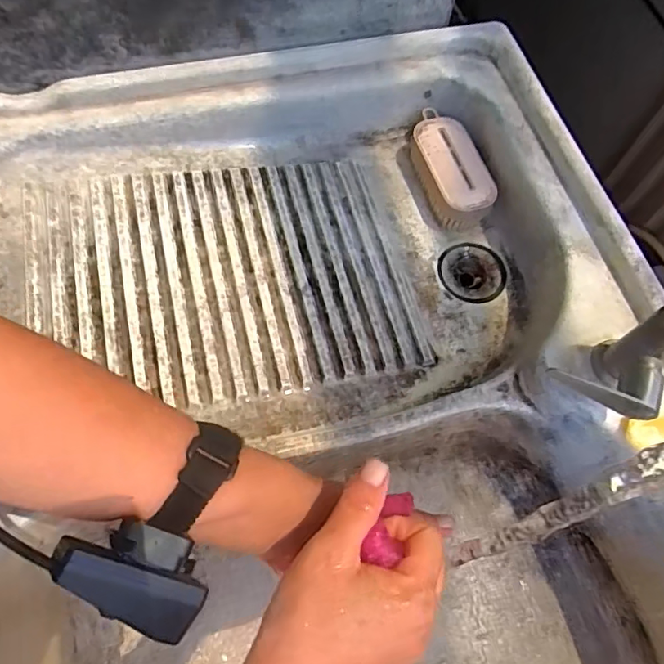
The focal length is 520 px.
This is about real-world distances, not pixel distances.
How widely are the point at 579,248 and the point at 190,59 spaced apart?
0.404 m

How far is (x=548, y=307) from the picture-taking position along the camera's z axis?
1.503ft

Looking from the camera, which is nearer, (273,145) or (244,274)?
(244,274)

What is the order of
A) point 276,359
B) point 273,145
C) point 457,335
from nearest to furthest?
point 276,359, point 457,335, point 273,145

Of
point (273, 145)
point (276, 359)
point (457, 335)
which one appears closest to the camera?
point (276, 359)

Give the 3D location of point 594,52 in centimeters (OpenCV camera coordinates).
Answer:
(64.3, -68.3, 128.3)

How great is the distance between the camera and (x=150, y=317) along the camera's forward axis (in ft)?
1.462

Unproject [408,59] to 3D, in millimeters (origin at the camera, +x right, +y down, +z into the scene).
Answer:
(80, -285, 547)

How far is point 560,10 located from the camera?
1205 millimetres

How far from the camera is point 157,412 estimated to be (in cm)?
26.5

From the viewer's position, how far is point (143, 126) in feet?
1.661

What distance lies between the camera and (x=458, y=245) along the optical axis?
0.547 metres

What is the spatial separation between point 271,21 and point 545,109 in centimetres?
27.5

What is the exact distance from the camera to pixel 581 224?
470 mm

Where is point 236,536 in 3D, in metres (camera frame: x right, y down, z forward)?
(-0.051, 0.110, 0.283)

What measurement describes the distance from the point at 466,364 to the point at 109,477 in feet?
1.104

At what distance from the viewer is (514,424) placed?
45.5 centimetres

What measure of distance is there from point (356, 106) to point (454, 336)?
0.257 metres

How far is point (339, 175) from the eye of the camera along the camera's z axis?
1.834 ft

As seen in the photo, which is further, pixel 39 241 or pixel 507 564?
pixel 507 564

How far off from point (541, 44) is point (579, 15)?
95 millimetres

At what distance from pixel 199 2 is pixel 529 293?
1.328 ft

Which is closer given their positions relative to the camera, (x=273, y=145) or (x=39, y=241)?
(x=39, y=241)
